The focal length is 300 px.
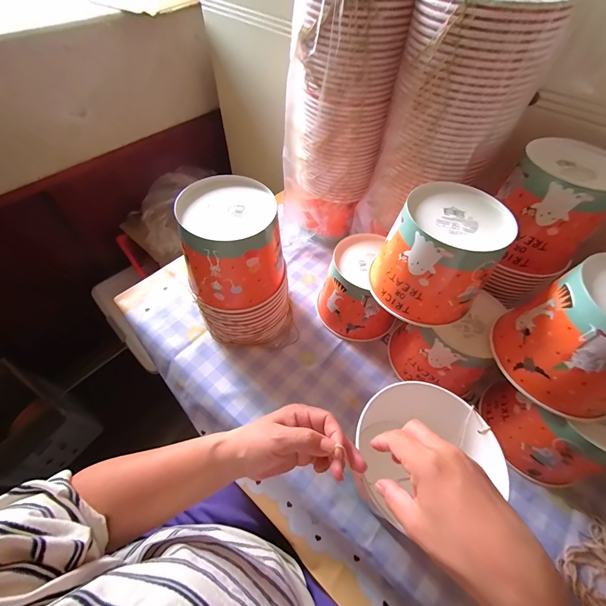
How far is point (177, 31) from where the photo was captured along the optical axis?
3.020 feet

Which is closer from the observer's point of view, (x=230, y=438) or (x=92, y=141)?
(x=230, y=438)

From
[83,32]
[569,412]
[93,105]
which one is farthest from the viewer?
[93,105]

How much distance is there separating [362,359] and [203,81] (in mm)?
1248

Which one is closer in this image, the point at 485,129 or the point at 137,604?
the point at 137,604

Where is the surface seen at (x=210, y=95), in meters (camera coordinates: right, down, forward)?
(-0.389, -0.868, 1.238)

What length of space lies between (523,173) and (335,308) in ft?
1.08

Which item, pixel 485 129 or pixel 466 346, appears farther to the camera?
pixel 466 346

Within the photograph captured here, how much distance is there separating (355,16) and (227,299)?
40.2cm

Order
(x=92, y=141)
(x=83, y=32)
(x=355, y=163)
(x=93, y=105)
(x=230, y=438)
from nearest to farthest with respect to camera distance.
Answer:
(x=230, y=438)
(x=355, y=163)
(x=83, y=32)
(x=93, y=105)
(x=92, y=141)

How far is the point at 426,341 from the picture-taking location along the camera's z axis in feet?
1.46

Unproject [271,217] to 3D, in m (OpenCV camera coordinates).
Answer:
(-0.041, -0.111, 0.385)

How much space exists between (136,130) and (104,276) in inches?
23.52

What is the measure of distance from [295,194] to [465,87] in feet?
1.14

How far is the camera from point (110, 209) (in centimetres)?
95.5

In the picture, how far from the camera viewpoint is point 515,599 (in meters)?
0.17

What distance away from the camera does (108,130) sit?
3.607 feet

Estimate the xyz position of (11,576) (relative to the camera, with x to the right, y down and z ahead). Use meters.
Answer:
(-0.190, 0.178, 0.193)

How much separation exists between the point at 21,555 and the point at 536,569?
336 millimetres

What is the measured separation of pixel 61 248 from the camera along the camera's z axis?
89.9cm

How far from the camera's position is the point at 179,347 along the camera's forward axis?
534mm

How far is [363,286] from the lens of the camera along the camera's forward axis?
1.529 ft

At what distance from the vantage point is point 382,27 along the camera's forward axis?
38.3 cm
